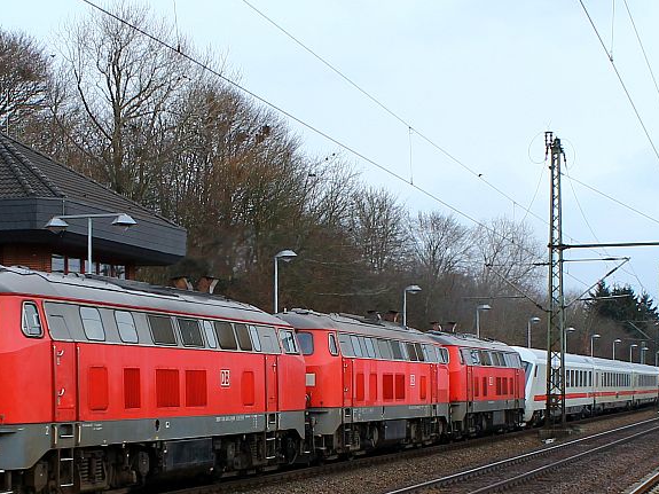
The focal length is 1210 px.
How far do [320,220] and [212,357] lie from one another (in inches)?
1402

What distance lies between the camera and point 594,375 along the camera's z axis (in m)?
62.5

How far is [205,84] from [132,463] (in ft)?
112

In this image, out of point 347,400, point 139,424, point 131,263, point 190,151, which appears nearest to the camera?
point 139,424

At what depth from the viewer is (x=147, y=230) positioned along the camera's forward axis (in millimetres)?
34988

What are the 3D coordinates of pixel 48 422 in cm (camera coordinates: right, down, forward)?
(-366, 229, 1551)

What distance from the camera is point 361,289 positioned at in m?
59.0

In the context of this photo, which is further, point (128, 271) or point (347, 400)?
point (128, 271)

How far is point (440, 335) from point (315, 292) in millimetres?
18005

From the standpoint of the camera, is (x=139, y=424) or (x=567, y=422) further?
(x=567, y=422)

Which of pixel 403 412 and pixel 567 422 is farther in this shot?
pixel 567 422

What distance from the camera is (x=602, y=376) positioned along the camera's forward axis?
65494 millimetres

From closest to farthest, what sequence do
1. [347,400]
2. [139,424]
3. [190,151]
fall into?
1. [139,424]
2. [347,400]
3. [190,151]

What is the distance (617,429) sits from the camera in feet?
162

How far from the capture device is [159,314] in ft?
62.4

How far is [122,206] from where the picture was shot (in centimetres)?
3653

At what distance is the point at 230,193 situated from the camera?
49.6 metres

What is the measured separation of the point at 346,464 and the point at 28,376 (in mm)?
13407

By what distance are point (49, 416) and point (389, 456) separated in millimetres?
15928

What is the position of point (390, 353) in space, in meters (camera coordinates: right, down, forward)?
(1.57, 2.76, 31.39)

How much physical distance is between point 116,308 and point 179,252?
19.8 meters

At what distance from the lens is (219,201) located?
163ft

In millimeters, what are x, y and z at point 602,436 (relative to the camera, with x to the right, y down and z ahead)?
(9643, 6709, 43404)
